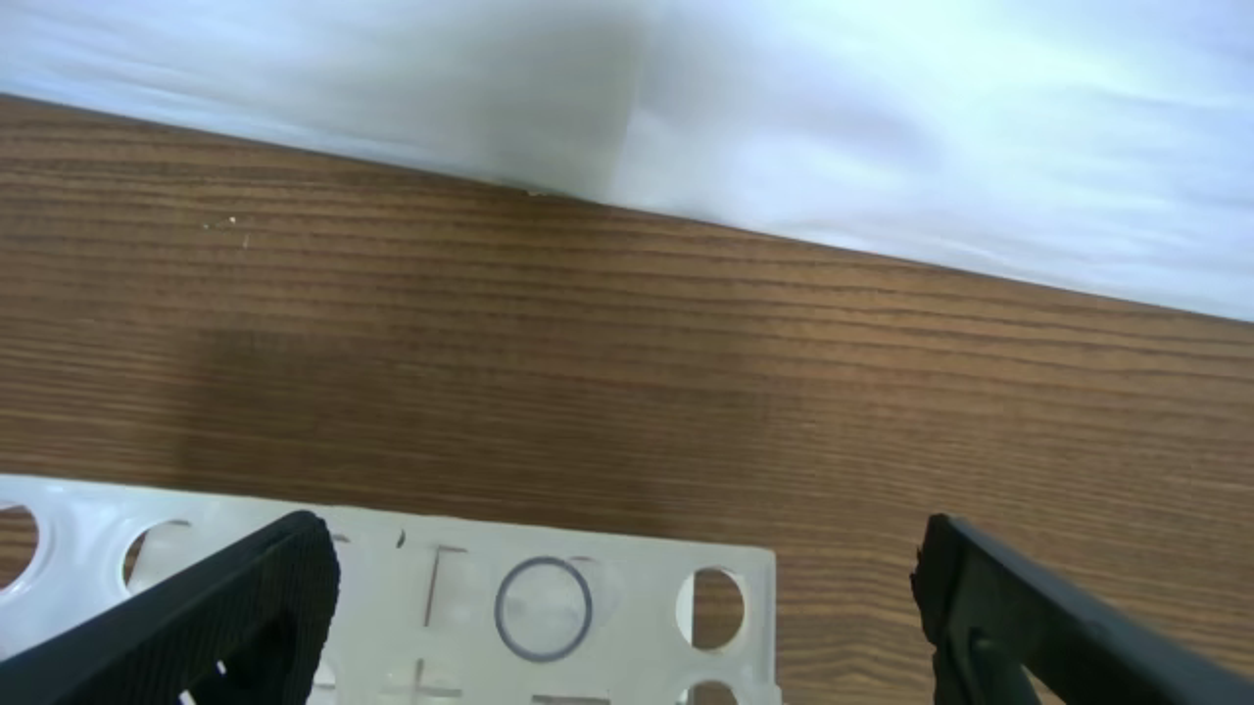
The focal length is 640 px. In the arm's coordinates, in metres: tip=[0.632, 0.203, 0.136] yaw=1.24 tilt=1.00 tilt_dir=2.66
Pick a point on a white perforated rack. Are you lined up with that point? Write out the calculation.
White perforated rack: at (498, 613)
Spot straight below the gripper: (593, 568)
Error right in the image ≈ -0.020 m
Error up in the image ≈ -0.011 m
Image right, in the arm's axes = (cos(yaw), sin(yaw)) = (cos(1.24), sin(1.24)) = (0.325, 0.946)
Image up, in the arm's axes = (-sin(yaw), cos(yaw)) = (-0.946, 0.325)
Move = error right * image right + error up * image up = -0.020 * (0.325, 0.946) + (-0.011) * (-0.946, 0.325) = (0.004, -0.022) m
Target = tip + move = (0.632, 0.203) + (0.004, -0.022) = (0.636, 0.181) m
Length of the move = sqrt(0.004^2 + (-0.022)^2) = 0.022 m
Lined up (within 0.02 m)? 0.022 >= 0.02, so no
